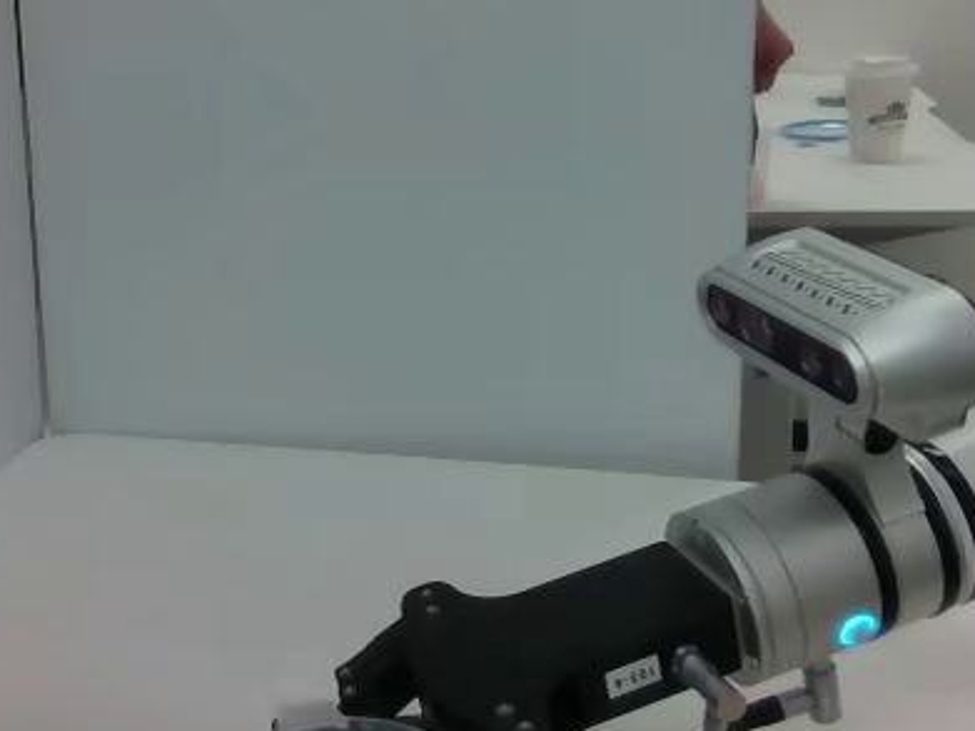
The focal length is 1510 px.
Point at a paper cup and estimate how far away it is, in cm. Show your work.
Position in the image: (876, 106)
Opposite edges: (881, 58), (881, 163)
Size in the image = 163 − 58 = 105 px
True size ≈ 12.7 cm
Distance = focal length × true size ÷ size in the image = 1510 × 12.7 ÷ 105 = 182.6 cm
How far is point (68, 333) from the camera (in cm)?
89.4
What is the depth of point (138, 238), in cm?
86.7
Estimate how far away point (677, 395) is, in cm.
80.6
